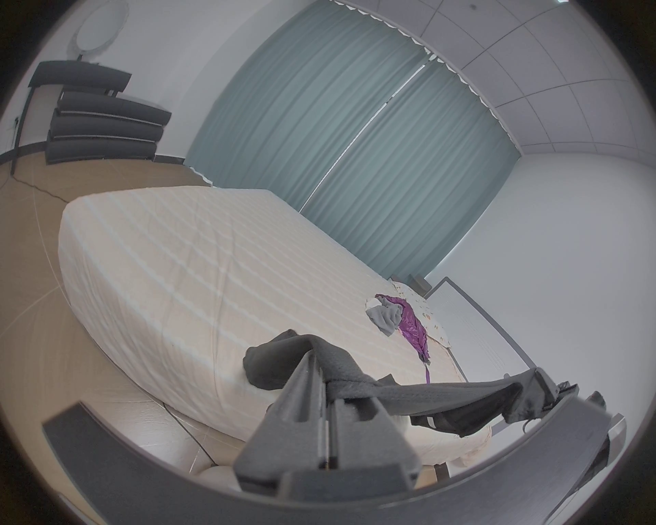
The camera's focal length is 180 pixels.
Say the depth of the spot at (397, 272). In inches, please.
81.2 in
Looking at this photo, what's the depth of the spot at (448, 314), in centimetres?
139.8 cm
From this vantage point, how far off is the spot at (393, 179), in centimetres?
167.0 cm
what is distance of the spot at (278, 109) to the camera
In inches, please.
57.2 in
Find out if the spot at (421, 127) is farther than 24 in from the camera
yep
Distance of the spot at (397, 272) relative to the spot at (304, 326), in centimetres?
182.8 cm
